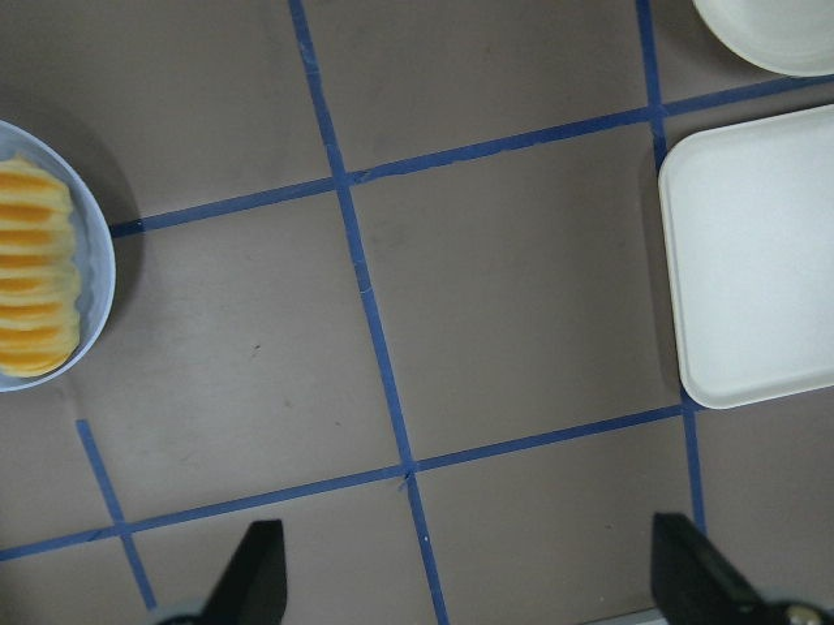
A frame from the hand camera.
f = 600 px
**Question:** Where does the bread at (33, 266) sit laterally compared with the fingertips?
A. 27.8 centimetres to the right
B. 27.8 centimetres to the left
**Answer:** B

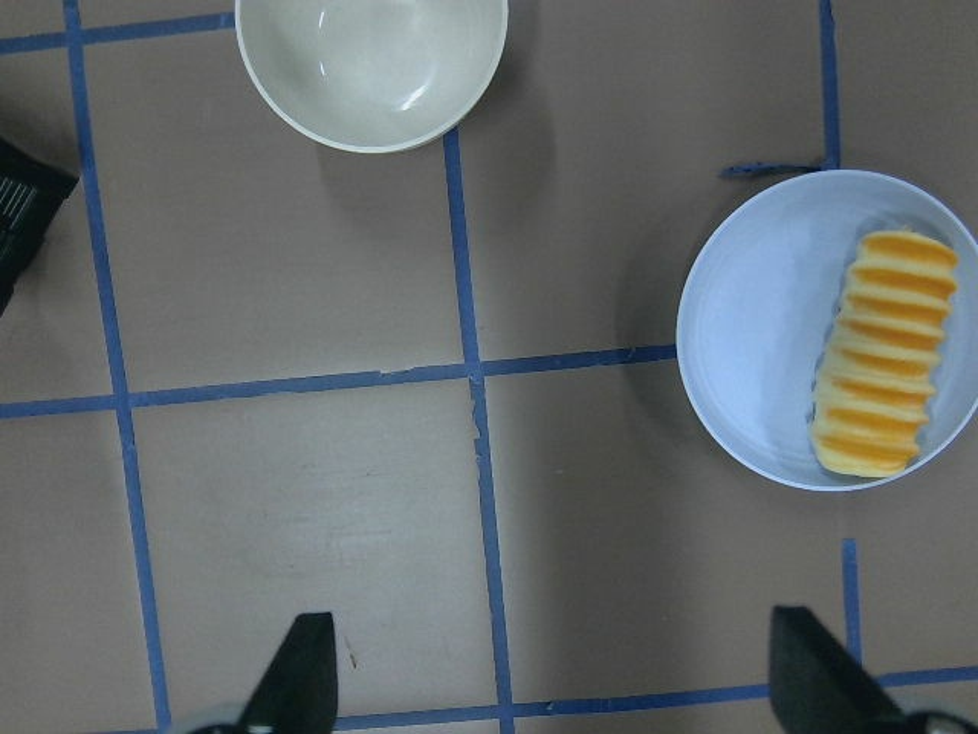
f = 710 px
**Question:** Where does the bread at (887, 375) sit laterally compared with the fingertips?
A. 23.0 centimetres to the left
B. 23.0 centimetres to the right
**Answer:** B

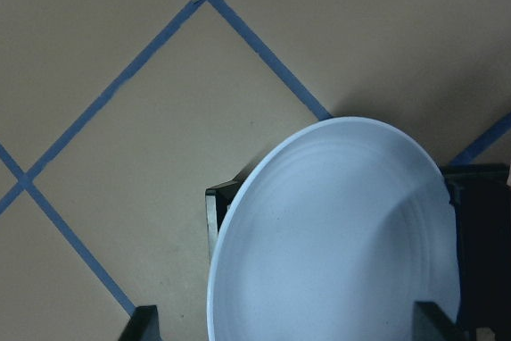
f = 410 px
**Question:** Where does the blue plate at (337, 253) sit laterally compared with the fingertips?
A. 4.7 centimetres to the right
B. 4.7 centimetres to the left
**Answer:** A

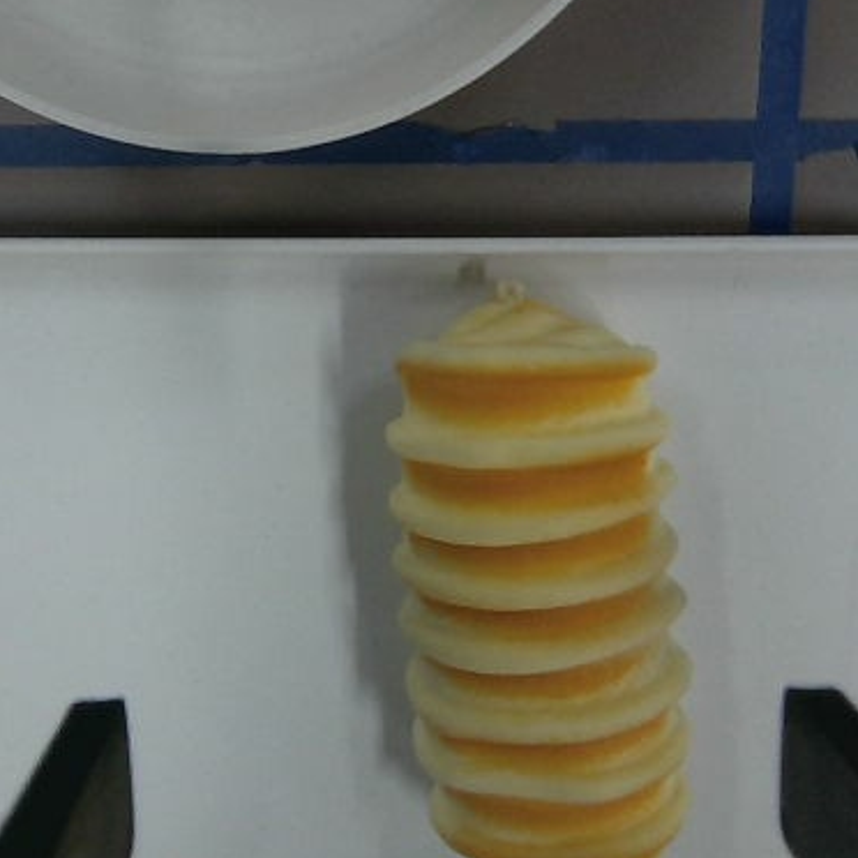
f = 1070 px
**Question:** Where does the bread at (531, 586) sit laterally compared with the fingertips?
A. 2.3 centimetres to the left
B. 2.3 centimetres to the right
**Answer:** B

